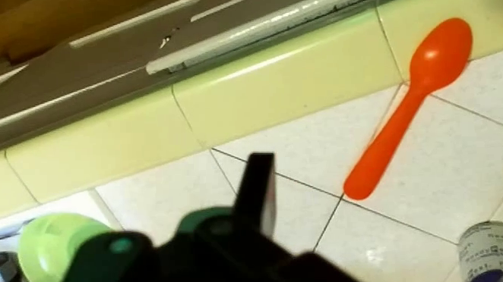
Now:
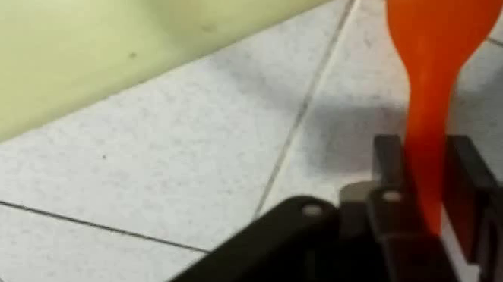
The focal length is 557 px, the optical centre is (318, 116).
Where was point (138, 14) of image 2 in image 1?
[309, 90]
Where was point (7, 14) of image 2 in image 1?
[260, 87]
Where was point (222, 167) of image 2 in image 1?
[337, 154]
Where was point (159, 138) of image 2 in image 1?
[311, 139]
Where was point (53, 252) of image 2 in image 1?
hidden
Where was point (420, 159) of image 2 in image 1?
moved
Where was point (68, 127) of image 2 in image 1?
[275, 131]
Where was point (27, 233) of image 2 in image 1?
hidden
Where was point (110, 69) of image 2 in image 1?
[295, 110]
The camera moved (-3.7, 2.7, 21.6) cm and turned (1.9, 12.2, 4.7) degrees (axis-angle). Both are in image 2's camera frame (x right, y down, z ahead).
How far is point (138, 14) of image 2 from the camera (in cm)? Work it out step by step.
In image 1: (309, 90)
Lens distortion: small
With the camera's turn undone = (309, 90) rotated by (-1.9, -12.2, -4.7) degrees = (187, 114)
Parallax in y = 114 - 14 = 100 px
Pixels from centre = 114 - 116 = -2 px
Depth = (focal length * move down - pixels from centre * move ahead) / parallax = (557 * 2.7 - (-2) * 21.6) / 100 = (1503.9 - (-43.2)) / 100 = 1547.1 / 100 = 15.5 cm
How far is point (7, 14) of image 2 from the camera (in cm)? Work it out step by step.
In image 1: (260, 87)
Lens distortion: small
With the camera's turn undone = (260, 87) rotated by (-1.9, -12.2, -4.7) degrees = (134, 115)
Parallax in x = 134 - 7 = 127 px
Pixels from centre = 134 - 318 = -184 px
Depth = (focal length * move right - pixels from centre * move ahead) / parallax = (557 * (-3.7) - (-184) * 21.6) / 127 = (-2060.9 - (-3974.4)) / 127 = 1913.5 / 127 = 15.1 cm
